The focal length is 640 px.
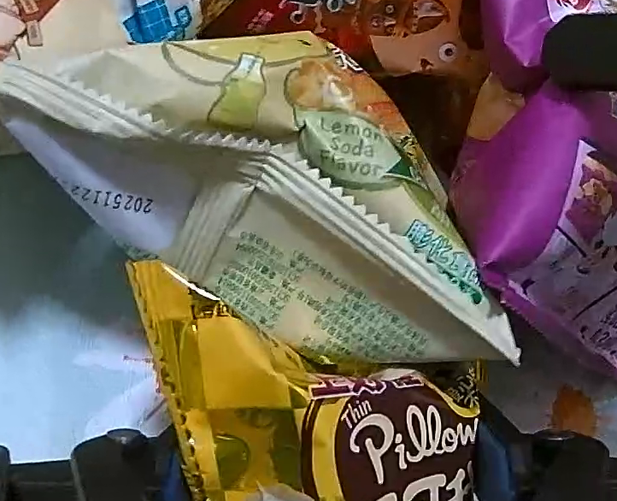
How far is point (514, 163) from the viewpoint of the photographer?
0.142 meters

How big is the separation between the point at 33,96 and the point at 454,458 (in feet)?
0.350

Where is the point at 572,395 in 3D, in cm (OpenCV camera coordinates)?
(8.3, 4.6, 18.6)

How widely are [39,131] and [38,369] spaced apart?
0.072 metres

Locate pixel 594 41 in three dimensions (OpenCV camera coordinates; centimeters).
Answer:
(6.3, -4.7, 12.6)

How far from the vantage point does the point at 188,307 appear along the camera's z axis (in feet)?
0.384

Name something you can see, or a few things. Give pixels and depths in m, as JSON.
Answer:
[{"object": "gold packet", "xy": [317, 440], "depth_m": 0.107}]

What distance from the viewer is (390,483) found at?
11.1 centimetres

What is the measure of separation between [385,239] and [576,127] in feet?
0.185

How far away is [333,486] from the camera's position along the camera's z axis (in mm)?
106

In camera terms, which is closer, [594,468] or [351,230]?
[594,468]

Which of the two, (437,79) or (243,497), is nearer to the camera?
(243,497)

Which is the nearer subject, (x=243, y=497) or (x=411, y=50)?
(x=243, y=497)

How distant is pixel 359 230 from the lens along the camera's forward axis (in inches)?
4.67

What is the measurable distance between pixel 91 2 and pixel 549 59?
10.8 centimetres

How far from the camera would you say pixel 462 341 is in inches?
4.87

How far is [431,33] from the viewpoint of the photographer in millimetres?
179

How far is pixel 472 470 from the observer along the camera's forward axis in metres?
0.120
